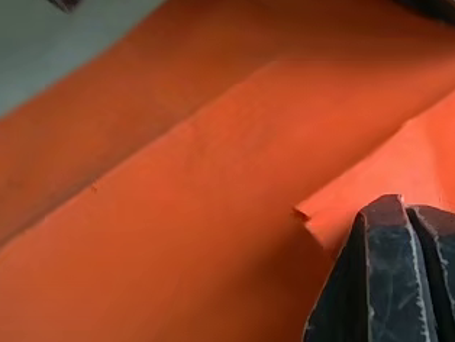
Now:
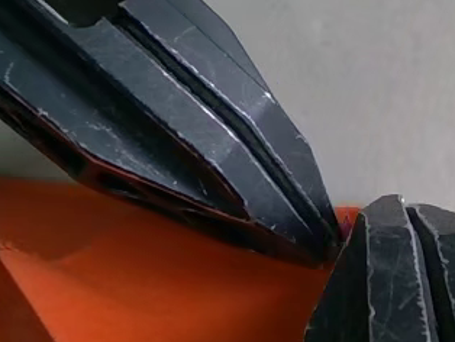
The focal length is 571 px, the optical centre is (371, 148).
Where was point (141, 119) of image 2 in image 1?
moved
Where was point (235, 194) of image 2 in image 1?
moved
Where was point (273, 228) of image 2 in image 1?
moved
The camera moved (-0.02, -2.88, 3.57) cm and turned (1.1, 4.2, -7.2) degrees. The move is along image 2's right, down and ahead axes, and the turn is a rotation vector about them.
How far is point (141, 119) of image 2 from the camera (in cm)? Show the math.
In image 1: it moved, so can't triangulate
Depth by eye: about 8.4 cm
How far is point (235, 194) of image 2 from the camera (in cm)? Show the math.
In image 1: it moved, so can't triangulate
Depth by eye: about 8.9 cm
